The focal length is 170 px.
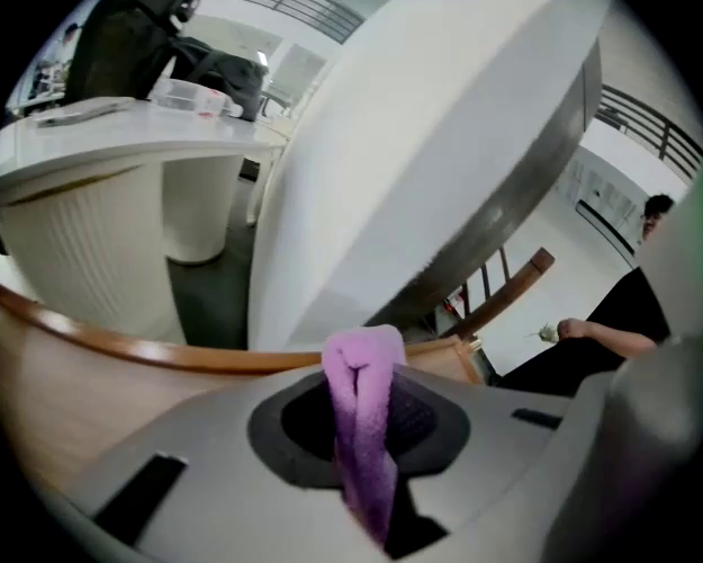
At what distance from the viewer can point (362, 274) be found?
6.67 inches

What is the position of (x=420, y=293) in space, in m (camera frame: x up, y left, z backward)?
(-0.017, -0.099, -0.235)

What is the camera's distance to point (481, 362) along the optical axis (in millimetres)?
1876

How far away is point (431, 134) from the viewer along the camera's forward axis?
0.278 feet

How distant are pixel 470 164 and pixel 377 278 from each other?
13.8cm

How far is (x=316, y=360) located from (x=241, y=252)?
1.088 meters

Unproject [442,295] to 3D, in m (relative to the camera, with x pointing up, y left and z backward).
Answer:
(-0.025, -0.158, -0.273)

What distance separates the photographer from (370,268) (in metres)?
0.166

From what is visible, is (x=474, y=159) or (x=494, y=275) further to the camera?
(x=494, y=275)

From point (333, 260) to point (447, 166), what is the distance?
12.1 centimetres

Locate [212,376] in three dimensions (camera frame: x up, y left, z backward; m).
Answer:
(-0.056, 0.082, -0.076)

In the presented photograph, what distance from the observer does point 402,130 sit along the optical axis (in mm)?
88

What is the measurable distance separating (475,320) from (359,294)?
137.2 centimetres

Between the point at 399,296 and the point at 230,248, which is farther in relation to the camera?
the point at 230,248

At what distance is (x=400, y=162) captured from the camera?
9.7cm

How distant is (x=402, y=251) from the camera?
16.1cm

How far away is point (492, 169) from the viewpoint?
0.364 feet

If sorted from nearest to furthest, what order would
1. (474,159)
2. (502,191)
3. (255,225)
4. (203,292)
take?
(474,159)
(502,191)
(203,292)
(255,225)

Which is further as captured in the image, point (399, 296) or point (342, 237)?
point (399, 296)

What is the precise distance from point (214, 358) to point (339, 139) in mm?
249

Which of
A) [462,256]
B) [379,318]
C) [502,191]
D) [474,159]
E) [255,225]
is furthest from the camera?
[255,225]

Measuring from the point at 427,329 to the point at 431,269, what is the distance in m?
1.357

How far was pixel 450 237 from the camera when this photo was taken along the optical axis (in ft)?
0.539
